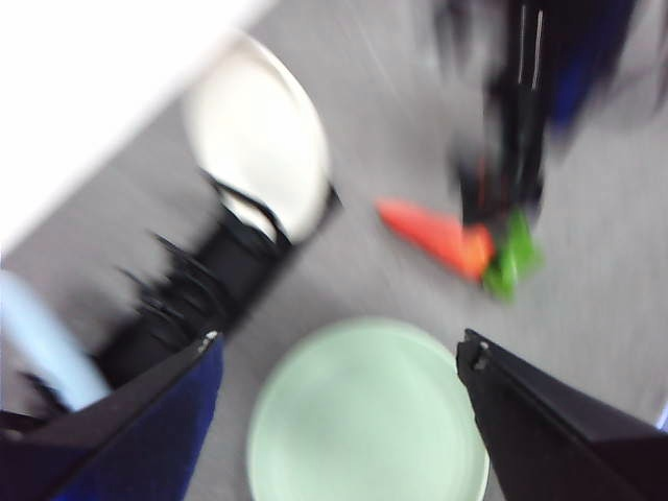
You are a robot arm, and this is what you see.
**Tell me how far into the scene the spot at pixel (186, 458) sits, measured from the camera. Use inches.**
The camera is 4.2 inches from the spot at pixel (186, 458).

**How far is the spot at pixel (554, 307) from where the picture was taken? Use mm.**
426 millimetres from the camera.

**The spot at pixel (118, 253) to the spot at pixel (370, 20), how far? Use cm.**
They're about 50.6 centimetres apart.

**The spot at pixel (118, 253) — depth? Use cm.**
Depth: 62.6 centimetres.

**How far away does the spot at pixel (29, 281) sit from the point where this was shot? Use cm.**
Somewhere near 64.9 centimetres.

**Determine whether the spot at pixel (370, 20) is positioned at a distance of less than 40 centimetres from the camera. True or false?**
false

